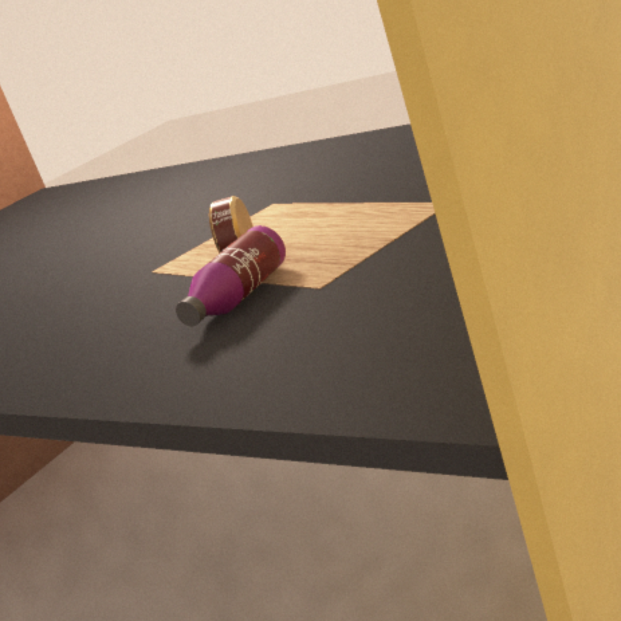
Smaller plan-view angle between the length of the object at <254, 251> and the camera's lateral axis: 63 degrees
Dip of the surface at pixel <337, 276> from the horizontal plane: 2 degrees
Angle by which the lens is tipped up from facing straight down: 69 degrees
